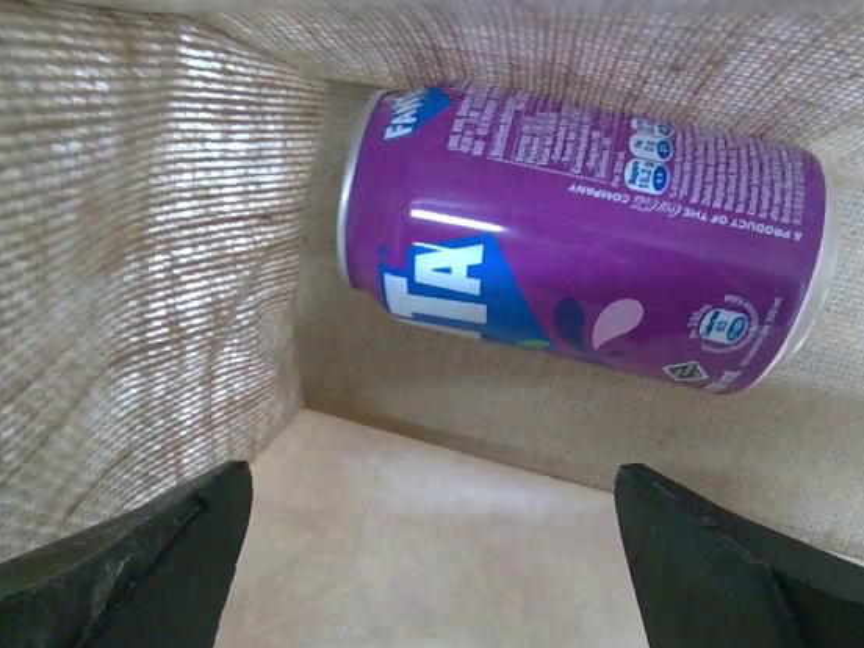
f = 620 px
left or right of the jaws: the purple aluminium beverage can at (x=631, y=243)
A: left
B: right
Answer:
B
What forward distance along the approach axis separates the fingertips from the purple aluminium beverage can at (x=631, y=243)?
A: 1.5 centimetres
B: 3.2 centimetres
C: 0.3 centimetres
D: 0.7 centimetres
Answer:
B
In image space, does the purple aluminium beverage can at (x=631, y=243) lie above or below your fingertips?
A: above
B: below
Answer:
A
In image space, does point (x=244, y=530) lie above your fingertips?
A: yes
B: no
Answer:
B
